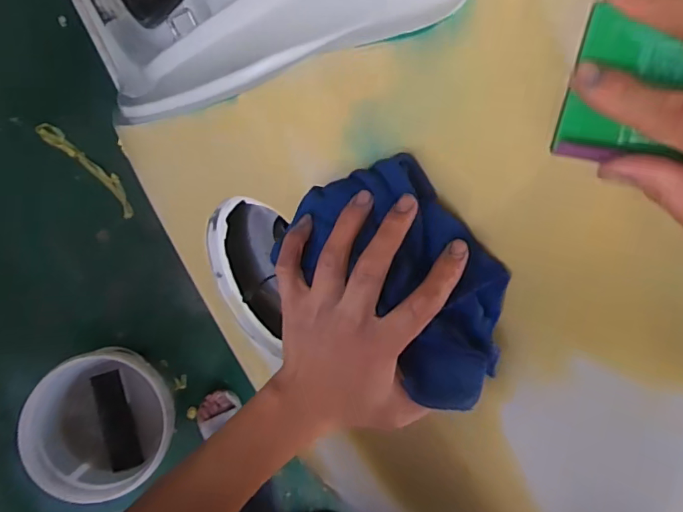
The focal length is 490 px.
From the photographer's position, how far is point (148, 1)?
3.410 ft

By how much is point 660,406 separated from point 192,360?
1.172 metres

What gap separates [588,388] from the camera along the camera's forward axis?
0.348 meters

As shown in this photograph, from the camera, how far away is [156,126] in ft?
1.977

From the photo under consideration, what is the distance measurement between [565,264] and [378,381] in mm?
143

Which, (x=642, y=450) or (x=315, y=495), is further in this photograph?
(x=315, y=495)

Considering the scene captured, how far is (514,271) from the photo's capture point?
1.128ft

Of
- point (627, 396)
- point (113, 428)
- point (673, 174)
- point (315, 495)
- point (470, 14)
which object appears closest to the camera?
point (673, 174)

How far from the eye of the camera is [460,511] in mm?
448

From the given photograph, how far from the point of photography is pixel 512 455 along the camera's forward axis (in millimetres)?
393

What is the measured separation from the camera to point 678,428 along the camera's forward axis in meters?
0.331

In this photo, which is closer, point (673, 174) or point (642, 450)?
point (673, 174)

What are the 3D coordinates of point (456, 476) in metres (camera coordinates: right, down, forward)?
(0.096, 0.187, 0.425)

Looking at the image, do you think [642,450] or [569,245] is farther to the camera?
[642,450]

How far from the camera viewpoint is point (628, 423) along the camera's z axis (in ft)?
1.136

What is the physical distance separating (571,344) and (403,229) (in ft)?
0.449

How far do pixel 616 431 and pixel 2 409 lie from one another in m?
1.390

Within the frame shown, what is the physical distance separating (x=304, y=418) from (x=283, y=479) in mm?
1052

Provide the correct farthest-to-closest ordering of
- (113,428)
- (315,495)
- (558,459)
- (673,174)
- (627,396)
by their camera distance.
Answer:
(315,495) > (113,428) > (558,459) > (627,396) > (673,174)

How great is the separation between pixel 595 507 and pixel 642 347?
14.3cm

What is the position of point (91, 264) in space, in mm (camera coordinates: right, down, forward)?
(-885, 29, 1690)

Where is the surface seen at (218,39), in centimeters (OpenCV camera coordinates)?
(-12.5, -21.8, 48.9)

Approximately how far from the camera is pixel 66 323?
5.437ft
